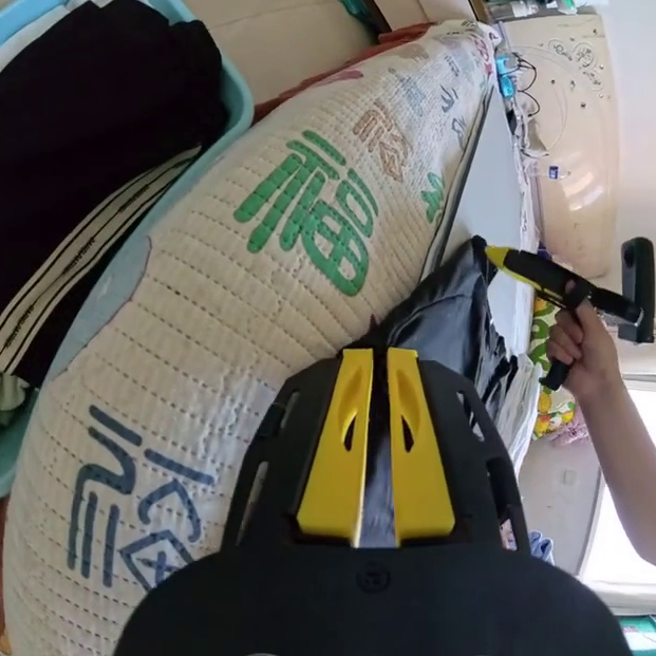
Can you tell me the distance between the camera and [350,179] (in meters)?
0.195

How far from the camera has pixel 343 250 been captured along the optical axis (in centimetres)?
18.2

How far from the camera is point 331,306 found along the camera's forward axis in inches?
6.76

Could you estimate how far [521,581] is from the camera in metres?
0.034

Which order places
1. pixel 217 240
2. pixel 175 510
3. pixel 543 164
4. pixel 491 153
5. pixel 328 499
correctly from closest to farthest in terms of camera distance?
pixel 328 499 < pixel 175 510 < pixel 217 240 < pixel 491 153 < pixel 543 164

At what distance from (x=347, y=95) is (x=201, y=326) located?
0.237 meters

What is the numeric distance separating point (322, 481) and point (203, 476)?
7.4 cm

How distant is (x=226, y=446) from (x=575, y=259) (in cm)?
260.3

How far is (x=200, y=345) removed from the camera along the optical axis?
124 mm

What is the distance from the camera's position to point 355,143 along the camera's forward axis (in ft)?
0.678

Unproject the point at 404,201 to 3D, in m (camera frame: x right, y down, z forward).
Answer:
(0.067, -0.118, 0.255)

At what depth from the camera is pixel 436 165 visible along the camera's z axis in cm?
30.9

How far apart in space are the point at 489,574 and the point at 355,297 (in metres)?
0.165

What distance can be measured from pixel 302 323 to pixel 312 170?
10.0 cm

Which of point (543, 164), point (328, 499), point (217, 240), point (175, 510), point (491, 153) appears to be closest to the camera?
point (328, 499)

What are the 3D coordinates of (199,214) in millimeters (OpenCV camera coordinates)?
(-68, -58, 141)

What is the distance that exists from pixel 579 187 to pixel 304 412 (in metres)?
2.223

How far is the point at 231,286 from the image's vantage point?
136mm

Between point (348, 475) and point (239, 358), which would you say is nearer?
point (348, 475)

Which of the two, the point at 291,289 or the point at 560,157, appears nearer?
the point at 291,289

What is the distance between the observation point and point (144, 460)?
0.102m

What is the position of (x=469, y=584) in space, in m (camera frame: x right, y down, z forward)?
(0.024, 0.047, 0.037)

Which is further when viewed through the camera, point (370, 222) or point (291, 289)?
point (370, 222)
